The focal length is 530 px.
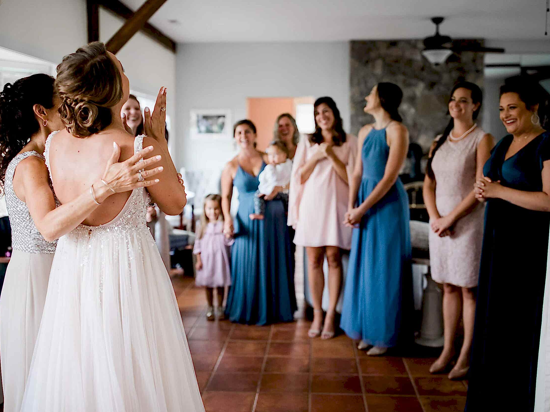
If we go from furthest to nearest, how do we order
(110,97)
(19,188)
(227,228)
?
1. (227,228)
2. (19,188)
3. (110,97)

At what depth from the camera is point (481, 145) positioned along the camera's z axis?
9.28ft

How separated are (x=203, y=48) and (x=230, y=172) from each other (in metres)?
4.93

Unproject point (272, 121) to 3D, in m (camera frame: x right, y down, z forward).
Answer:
(-0.06, -1.83, 11.39)

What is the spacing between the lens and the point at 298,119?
11224 mm

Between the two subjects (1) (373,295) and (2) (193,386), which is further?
(1) (373,295)

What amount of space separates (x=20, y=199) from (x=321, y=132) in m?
2.19

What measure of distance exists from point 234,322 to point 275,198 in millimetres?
1011

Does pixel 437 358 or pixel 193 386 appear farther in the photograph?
pixel 437 358

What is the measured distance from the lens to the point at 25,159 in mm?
1824

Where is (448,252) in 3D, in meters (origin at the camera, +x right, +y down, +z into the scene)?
(0.95, 0.25, 2.94)

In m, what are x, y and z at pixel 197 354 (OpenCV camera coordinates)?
(-0.51, 0.96, 3.42)

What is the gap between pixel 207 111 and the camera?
8.45 m

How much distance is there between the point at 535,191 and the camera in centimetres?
219

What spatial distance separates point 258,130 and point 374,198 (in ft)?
27.1

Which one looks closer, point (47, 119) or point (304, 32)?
point (47, 119)

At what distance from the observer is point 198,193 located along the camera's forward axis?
817 centimetres

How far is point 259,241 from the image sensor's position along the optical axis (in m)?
4.03

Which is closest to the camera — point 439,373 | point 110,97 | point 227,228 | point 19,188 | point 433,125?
point 110,97

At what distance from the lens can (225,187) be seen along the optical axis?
4.12 metres

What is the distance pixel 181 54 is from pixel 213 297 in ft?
17.1

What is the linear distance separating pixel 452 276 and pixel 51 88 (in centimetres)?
220

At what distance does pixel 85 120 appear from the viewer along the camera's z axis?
1526 mm
